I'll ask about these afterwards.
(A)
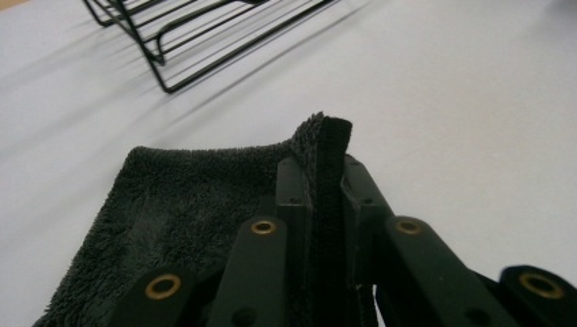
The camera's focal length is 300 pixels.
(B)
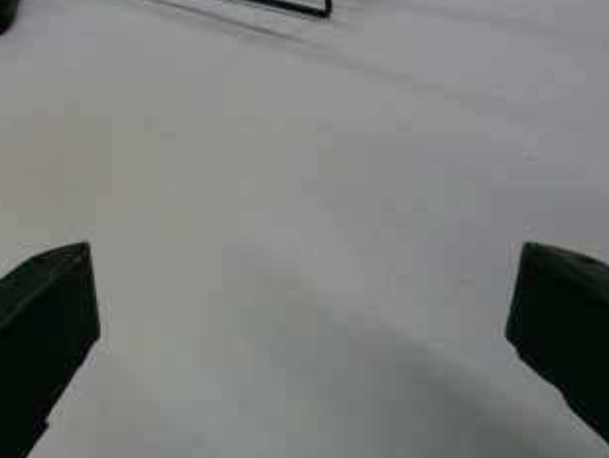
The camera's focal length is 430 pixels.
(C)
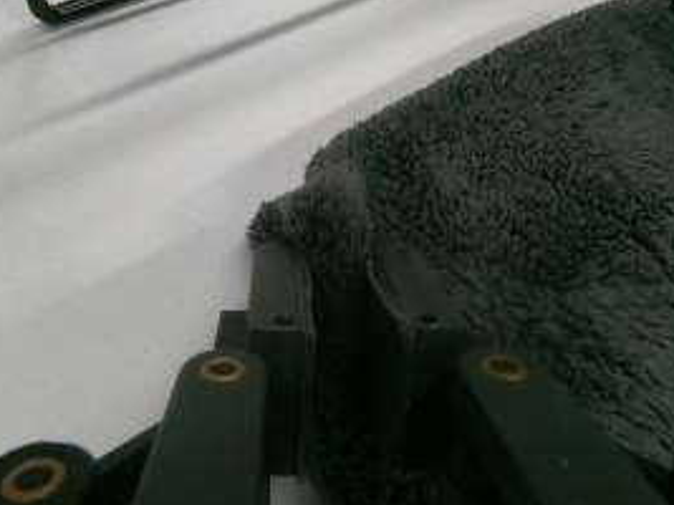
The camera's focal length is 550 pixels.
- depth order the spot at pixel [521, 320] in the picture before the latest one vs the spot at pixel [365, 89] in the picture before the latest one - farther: the spot at pixel [365, 89] in the picture before the latest one
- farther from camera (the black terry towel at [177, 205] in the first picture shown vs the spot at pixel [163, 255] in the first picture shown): the black terry towel at [177, 205] in the first picture shown
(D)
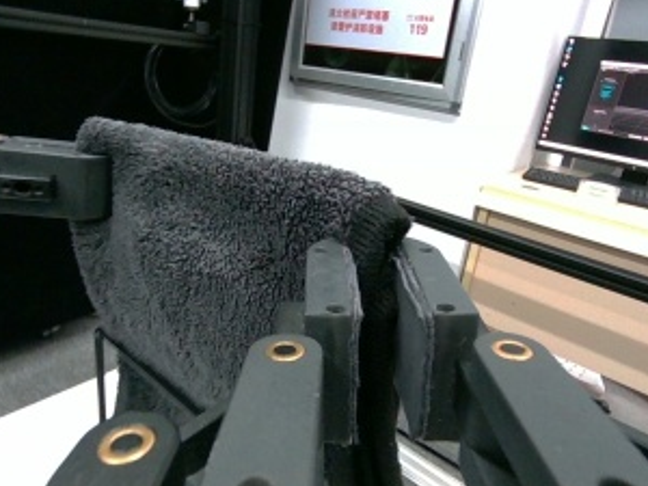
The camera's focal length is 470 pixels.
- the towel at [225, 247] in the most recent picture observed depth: 5.8 in
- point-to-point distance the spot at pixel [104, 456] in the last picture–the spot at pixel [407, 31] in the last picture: 56.5 in
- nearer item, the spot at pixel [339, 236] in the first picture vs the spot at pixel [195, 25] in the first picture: the spot at pixel [339, 236] in the first picture
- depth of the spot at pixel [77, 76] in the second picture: 10.5 in
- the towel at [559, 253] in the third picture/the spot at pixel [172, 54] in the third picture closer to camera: the towel at [559, 253] in the third picture
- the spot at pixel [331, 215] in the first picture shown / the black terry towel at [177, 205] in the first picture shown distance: 4.2 in
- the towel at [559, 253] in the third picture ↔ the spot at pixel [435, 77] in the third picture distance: 2.9 in
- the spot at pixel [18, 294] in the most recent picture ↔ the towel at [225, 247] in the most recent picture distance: 61.1 in
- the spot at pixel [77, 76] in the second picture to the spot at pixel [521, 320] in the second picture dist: 11.2 in
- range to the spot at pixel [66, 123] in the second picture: 9.3 in
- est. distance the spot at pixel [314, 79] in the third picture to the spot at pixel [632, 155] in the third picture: 2.9 in
